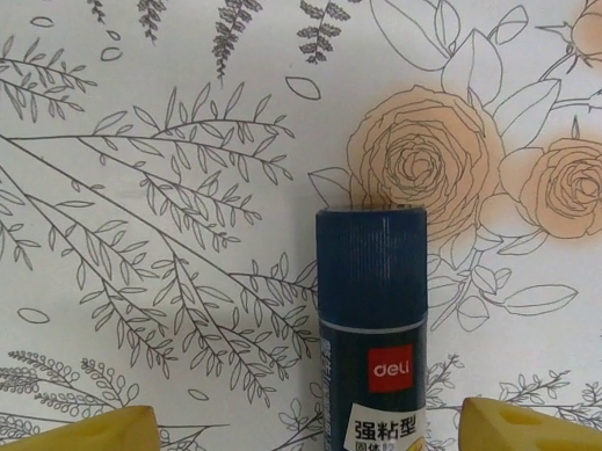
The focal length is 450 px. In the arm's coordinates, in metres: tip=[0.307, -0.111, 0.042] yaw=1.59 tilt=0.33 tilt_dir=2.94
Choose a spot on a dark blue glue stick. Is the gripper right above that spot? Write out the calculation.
Dark blue glue stick: pixel (372, 364)
Going straight down, the gripper lands at: (296, 371)
Gap right in the picture ≈ 0.015 m
Gap up in the picture ≈ 0.012 m
Picture right, in the arm's axes = (cos(yaw), sin(yaw)) = (cos(1.59), sin(1.59)) = (-0.019, 1.000)
Picture up, in the arm's axes = (-sin(yaw), cos(yaw)) = (-1.000, -0.019)
Move = gap right × picture right + gap up × picture up = 0.015 × (-0.019, 1.000) + 0.012 × (-1.000, -0.019) = (-0.012, 0.015) m
New position = tip + move = (0.307, -0.111) + (-0.012, 0.015) = (0.295, -0.096) m
Distance to move = √((-0.012)² + 0.015²) = 0.019 m
Lined up (within 0.02 m)? 0.019 < 0.02, so yes
